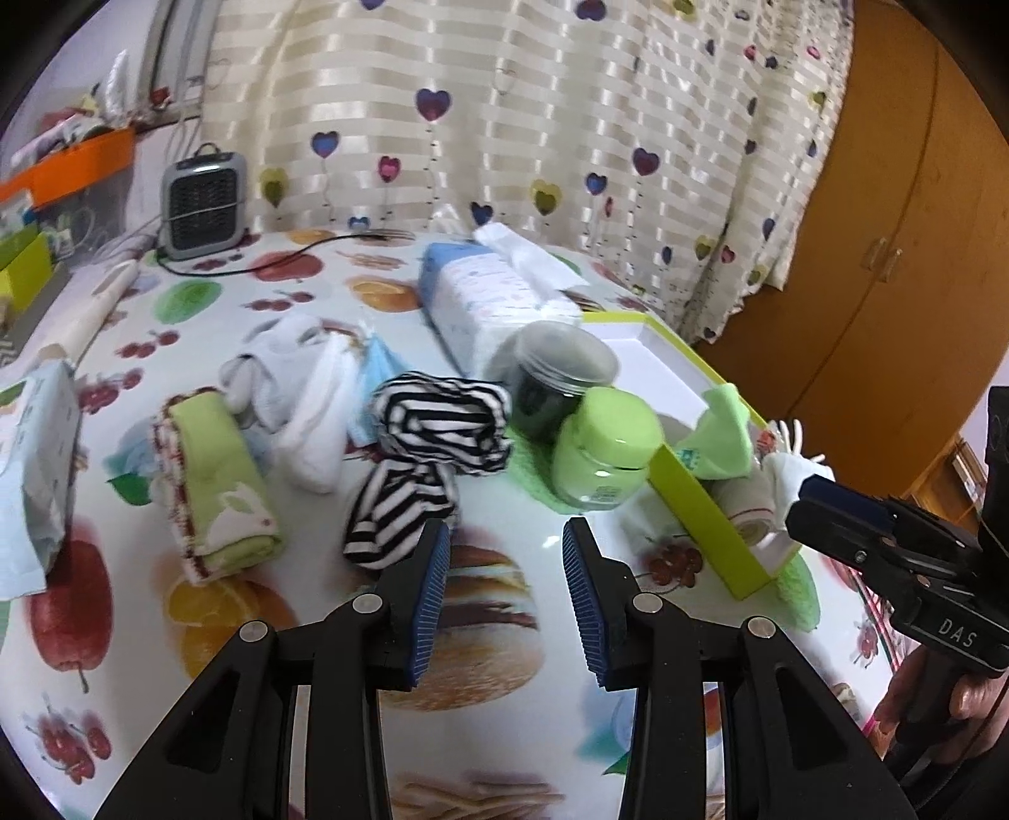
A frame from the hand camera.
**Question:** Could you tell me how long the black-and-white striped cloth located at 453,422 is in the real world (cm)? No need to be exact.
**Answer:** 7

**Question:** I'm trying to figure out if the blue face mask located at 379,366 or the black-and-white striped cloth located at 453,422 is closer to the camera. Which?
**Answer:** black-and-white striped cloth

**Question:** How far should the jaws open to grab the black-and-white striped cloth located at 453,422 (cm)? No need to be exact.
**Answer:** 4

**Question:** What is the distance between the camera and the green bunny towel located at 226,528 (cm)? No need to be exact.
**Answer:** 13

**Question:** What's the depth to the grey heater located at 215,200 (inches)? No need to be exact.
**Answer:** 12

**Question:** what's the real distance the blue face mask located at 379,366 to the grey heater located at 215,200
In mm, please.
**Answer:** 366

